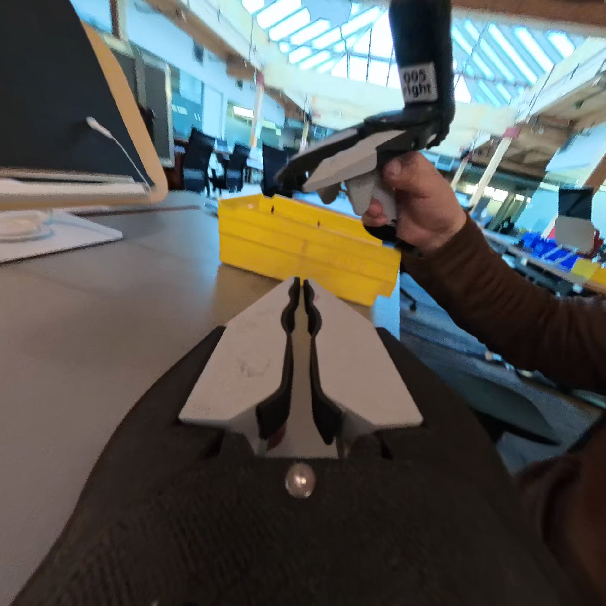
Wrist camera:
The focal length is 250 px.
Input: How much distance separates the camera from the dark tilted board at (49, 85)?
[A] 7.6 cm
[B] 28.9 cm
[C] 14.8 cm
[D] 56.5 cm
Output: [B]
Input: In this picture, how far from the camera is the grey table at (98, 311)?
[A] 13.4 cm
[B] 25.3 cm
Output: [B]
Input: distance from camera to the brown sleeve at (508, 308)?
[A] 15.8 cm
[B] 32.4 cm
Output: [B]
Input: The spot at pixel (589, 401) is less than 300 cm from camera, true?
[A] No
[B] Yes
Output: [B]
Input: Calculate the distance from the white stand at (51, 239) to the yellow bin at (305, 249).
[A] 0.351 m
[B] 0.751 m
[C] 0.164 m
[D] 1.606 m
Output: [A]
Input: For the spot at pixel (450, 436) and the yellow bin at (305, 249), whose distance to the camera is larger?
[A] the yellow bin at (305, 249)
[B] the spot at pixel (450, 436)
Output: [A]
